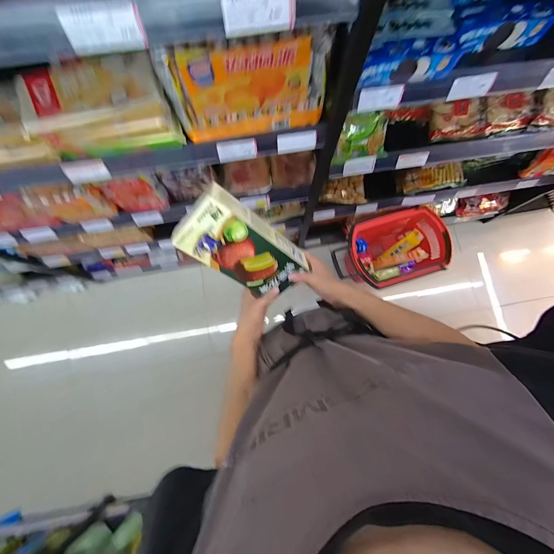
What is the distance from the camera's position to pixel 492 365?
0.764 feet

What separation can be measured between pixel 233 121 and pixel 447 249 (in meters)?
1.139

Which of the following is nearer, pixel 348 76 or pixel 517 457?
pixel 517 457

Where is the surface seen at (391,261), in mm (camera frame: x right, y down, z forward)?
(579, -78, 1279)

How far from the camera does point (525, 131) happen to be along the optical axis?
0.803 metres

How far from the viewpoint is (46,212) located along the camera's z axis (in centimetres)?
77.1

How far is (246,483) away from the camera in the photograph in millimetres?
222

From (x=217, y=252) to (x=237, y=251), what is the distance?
0.035 metres

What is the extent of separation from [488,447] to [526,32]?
816mm

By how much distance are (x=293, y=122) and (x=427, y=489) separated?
662mm

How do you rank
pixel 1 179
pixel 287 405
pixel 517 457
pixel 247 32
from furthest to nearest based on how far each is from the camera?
pixel 1 179 > pixel 247 32 > pixel 287 405 > pixel 517 457

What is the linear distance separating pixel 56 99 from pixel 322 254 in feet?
4.293

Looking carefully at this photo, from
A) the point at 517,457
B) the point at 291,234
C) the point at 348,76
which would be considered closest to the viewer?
the point at 517,457

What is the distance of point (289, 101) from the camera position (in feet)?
1.811

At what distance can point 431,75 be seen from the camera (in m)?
0.514

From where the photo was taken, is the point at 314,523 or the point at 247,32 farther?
the point at 247,32

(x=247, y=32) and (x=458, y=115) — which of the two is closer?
(x=247, y=32)

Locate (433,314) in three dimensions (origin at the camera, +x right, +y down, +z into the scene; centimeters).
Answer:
(89.8, 21.7, 144.5)

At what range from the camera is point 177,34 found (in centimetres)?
43.5

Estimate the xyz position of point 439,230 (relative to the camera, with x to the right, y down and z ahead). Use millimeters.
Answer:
(789, -226, 1228)

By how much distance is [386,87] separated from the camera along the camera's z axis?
1.719ft

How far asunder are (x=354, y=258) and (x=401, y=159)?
486 millimetres

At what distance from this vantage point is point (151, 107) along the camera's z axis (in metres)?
0.501
